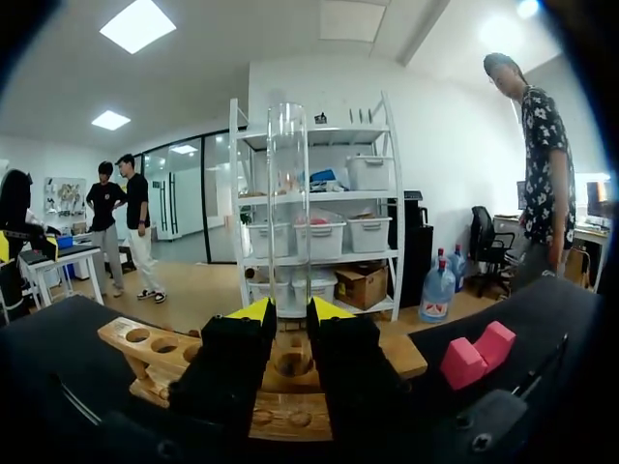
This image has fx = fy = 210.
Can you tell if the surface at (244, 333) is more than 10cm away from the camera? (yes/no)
No.
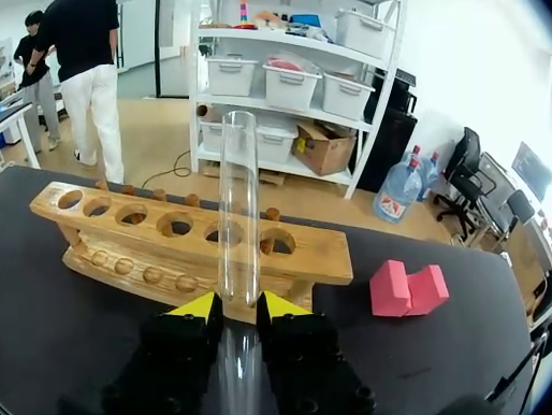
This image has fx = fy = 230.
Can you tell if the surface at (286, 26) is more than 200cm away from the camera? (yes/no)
No.
